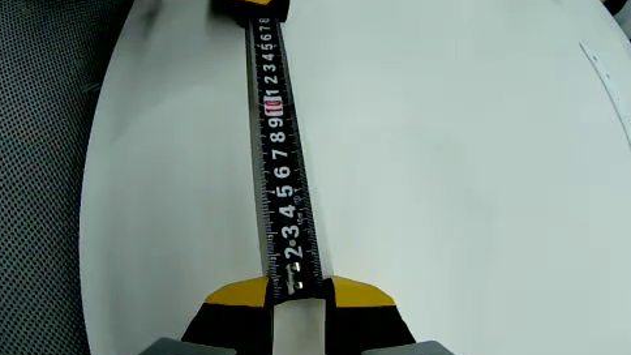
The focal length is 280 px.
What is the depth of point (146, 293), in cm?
11.7
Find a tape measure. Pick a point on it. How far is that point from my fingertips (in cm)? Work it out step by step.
Where the fingertips would meet: at (307, 266), depth ≈ 12.5 cm
Tape measure: at (284, 201), depth ≈ 12.4 cm
Forward = object depth − fingertip depth = 12.4 − 12.5 = -0.1 cm
Right of the fingertips ≈ -1.1 cm
Down from the fingertips ≈ -3.3 cm
Total distance = √(forward² + right² + down²) = √((-0.1)² + (-1.1)² + (-3.3)²) = 3.5 cm
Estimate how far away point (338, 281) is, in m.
0.098
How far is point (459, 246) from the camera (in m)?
0.128
